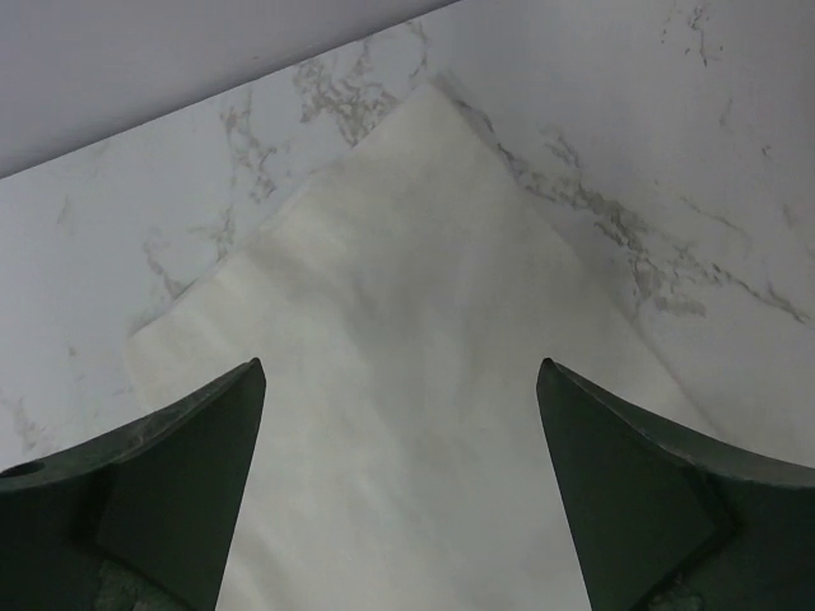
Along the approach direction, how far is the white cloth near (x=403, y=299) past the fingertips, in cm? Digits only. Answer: 4.4
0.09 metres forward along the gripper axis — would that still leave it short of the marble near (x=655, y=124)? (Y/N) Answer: N
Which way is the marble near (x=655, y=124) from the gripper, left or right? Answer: right
